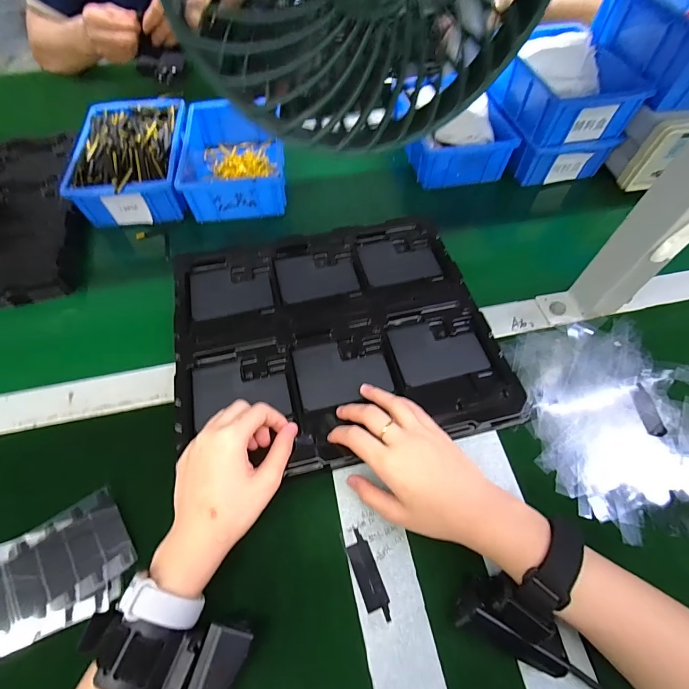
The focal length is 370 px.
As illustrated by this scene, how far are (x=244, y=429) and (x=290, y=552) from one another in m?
0.106

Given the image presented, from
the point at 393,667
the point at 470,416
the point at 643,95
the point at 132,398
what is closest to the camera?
the point at 393,667

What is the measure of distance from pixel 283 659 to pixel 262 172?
571mm

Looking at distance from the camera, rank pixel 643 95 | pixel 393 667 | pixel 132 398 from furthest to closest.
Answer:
pixel 643 95 > pixel 132 398 > pixel 393 667

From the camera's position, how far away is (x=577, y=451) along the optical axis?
350mm

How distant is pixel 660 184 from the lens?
1.038 feet

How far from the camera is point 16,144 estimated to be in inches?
23.11

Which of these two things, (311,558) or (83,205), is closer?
(311,558)

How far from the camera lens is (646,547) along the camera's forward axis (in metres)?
0.312

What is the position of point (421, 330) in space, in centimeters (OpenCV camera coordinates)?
(8.3, -1.5, 39.9)

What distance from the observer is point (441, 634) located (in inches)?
10.91

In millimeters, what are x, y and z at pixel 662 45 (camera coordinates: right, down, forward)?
(393, -370, 459)

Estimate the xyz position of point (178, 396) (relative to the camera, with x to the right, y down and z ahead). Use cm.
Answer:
(-16.0, 5.0, 35.7)

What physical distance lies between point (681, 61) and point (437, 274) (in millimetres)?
390

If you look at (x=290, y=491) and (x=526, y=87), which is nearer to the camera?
(x=290, y=491)

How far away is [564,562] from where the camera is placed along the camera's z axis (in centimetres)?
24.9

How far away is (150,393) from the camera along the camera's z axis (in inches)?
15.12

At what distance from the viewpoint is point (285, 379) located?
37.1 cm

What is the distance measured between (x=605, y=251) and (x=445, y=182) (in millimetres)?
249

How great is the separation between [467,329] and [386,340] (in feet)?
0.294

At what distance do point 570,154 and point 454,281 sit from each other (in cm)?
29.4

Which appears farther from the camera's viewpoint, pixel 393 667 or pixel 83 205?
pixel 83 205

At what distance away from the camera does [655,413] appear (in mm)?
369
